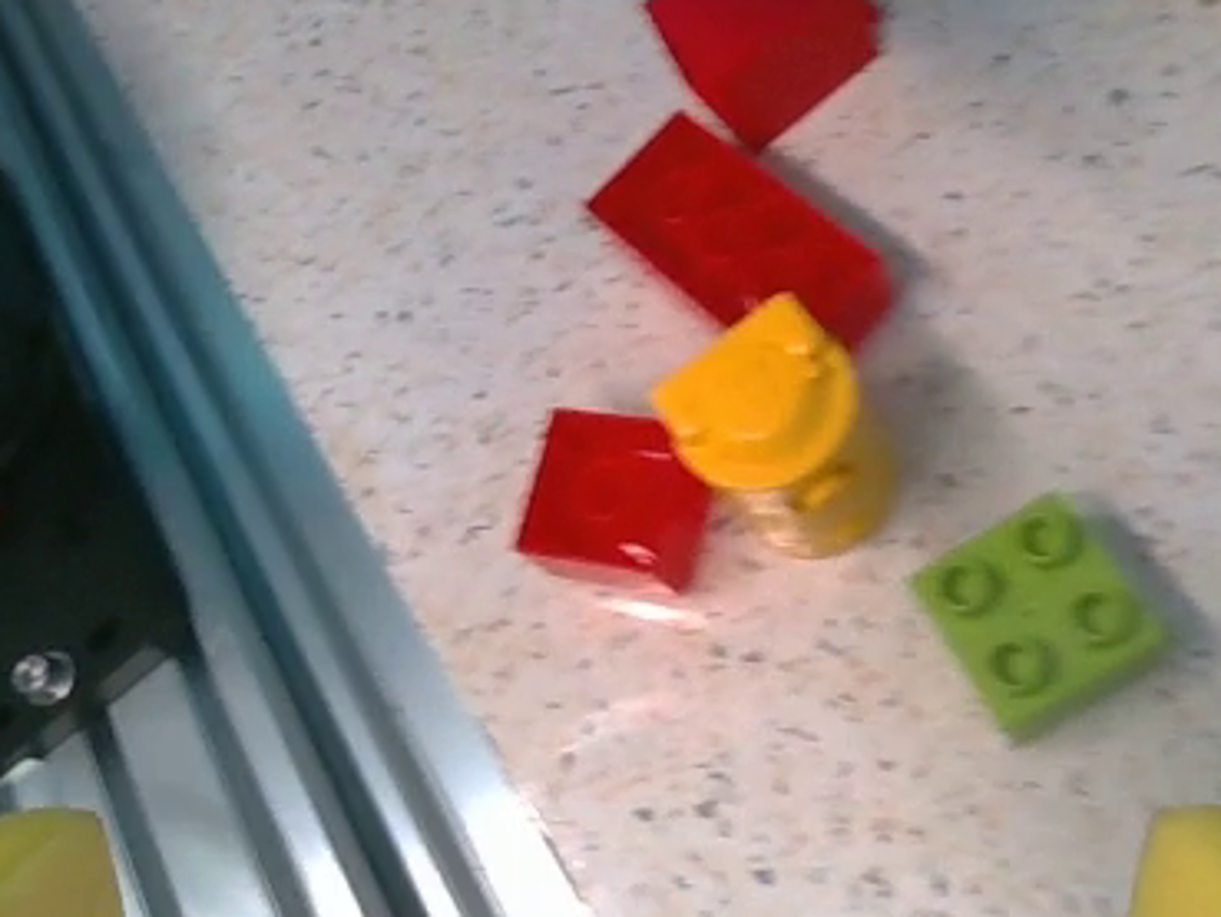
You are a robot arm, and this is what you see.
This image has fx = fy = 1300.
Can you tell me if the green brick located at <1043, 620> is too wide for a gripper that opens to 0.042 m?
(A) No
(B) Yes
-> A
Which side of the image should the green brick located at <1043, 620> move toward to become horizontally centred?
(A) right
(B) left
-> B
